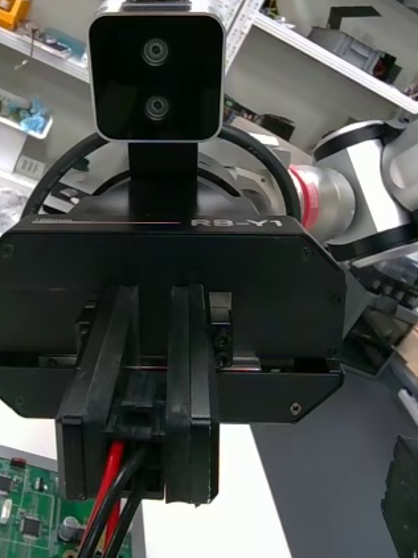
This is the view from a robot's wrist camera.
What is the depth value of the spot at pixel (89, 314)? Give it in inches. About 5.7 inches from the camera.
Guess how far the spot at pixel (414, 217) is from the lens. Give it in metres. Estimated at 0.434 metres.
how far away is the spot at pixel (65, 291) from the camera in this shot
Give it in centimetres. Depth: 15.1 centimetres.
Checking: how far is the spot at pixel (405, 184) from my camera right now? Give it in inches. Maybe 16.7 inches.
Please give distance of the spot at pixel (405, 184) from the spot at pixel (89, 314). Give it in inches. The distance is about 13.8 inches.
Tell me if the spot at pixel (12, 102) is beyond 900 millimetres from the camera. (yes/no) Yes
